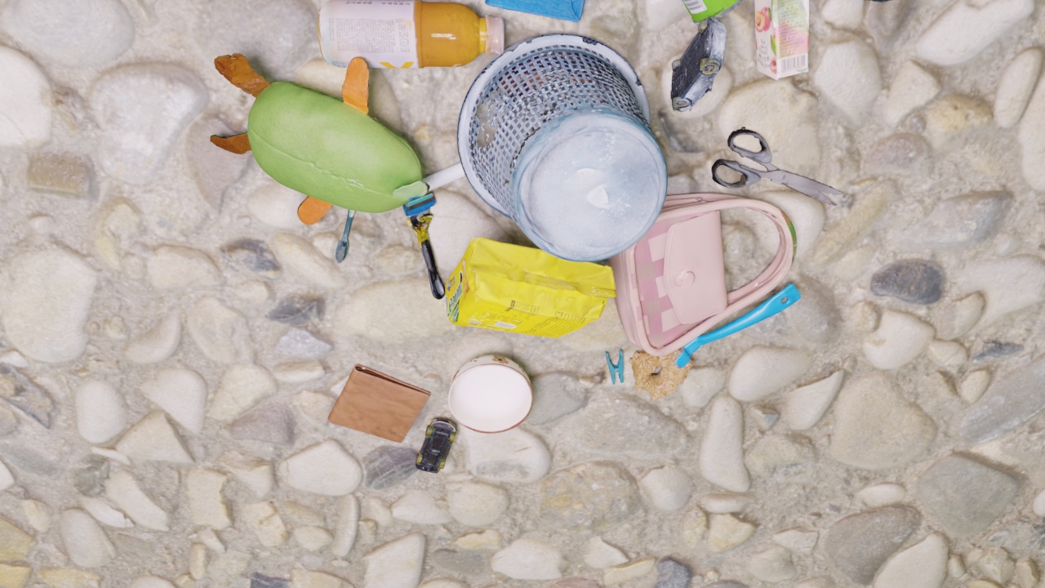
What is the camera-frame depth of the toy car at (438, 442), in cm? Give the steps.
Opposite edges: (445, 419), (427, 472)
True span across the line of sight ≈ 8.0 cm
Span in pixels = sqrt((445 - 427)^2 + (472 - 419)^2) = 56 px
Focal length ≈ 750 px
Distance from the camera = focal length * true span / span in pixels = 750 * 8.0 / 56 = 107.1 cm
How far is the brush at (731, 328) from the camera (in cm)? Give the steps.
Opposite edges: (634, 373), (800, 297)
True span across the line of sight ≈ 24.4 cm
Span in pixels = sqrt((800 - 634)^2 + (373 - 297)^2) = 183 px
Distance from the camera = focal length * true span / span in pixels = 750 * 24.4 / 183 = 100.0 cm
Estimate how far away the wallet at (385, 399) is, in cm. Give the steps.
Opposite edges: (341, 392), (415, 421)
True span across the line of sight ≈ 11.1 cm
Span in pixels = sqrt((415 - 341)^2 + (421 - 392)^2) = 79 px
Distance from the camera = focal length * true span / span in pixels = 750 * 11.1 / 79 = 105.4 cm
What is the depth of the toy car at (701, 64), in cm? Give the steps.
Opposite edges: (725, 29), (672, 106)
True span across the line of sight ≈ 9.9 cm
Span in pixels = sqrt((725 - 672)^2 + (106 - 29)^2) = 93 px
Distance from the camera = focal length * true span / span in pixels = 750 * 9.9 / 93 = 79.8 cm
